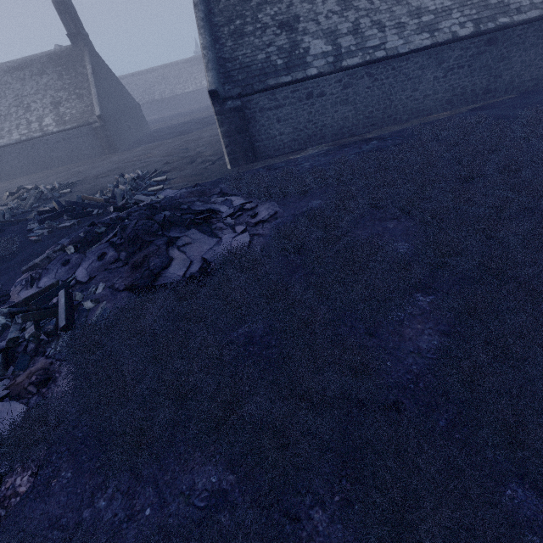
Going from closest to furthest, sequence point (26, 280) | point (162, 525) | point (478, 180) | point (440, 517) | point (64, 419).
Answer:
point (440, 517), point (162, 525), point (64, 419), point (478, 180), point (26, 280)

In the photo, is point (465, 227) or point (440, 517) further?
point (465, 227)

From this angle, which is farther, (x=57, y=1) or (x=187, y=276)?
(x=57, y=1)

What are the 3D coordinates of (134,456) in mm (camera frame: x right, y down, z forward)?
(-1660, 2236, 3289)

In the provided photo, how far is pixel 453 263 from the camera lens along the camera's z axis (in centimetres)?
469

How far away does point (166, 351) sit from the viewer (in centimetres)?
436

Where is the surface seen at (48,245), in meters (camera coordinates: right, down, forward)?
(-8.25, -0.96, 10.05)

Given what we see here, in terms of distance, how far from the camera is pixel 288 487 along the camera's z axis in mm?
2869

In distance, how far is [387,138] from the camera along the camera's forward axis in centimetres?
1194

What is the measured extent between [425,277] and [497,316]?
1.15 m

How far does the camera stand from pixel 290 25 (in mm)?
12211

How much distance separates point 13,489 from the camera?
340 cm

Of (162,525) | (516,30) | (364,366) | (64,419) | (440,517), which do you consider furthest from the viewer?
(516,30)

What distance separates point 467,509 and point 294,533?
1.54m

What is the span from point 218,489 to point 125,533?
1023mm

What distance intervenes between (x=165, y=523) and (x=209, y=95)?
13.2 metres

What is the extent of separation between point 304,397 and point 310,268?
2.32m

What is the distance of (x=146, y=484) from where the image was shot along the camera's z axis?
3.16m

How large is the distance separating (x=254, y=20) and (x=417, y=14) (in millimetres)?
7179

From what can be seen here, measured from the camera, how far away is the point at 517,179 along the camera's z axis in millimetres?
6379

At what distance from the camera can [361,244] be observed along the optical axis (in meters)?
5.36

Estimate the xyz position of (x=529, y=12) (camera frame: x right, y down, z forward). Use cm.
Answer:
(1111, -1115, 1168)

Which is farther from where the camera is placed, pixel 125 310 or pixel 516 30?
pixel 516 30
